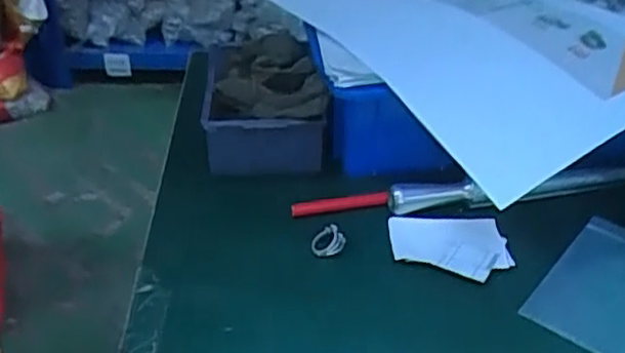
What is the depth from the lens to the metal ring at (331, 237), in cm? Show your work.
Edge pixels: (313, 254), (342, 232)
Physical size parallel to the image plane ~ 2.5 cm
Apparent size = sqrt((342 - 313)**2 + (254 - 232)**2) = 36 px
Focal length ~ 670 px
Depth = focal length * physical size / apparent size = 670 * 2.5 / 36 = 46.5 cm
